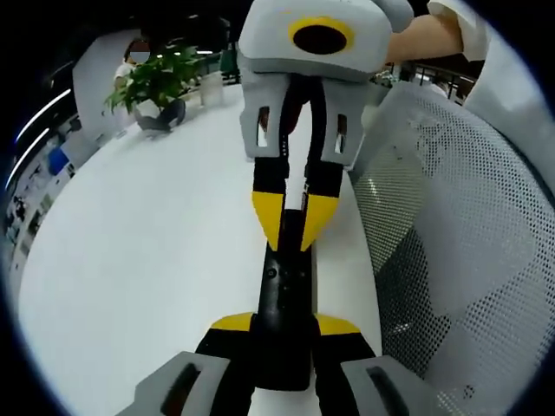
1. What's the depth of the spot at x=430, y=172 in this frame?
14.1 cm
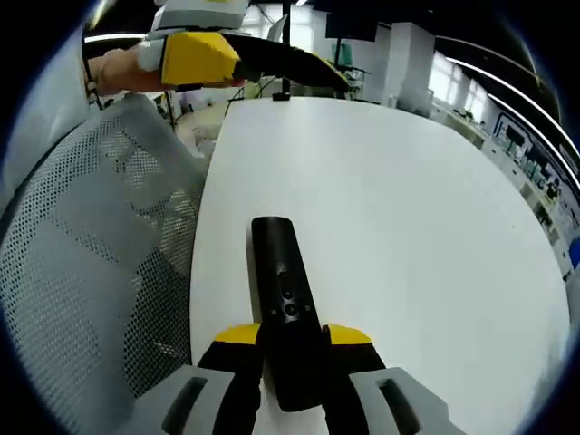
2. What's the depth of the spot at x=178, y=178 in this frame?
20.7 cm
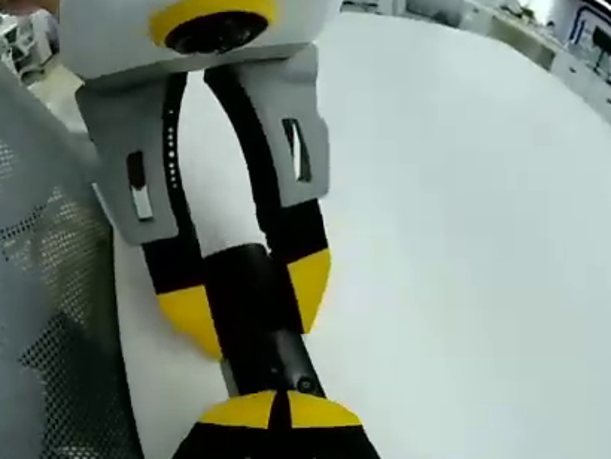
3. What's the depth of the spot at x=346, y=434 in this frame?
7.3 cm
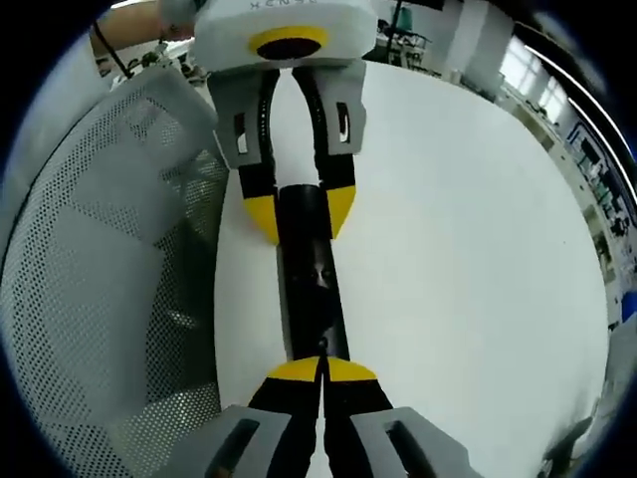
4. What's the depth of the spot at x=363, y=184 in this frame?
20.2 cm
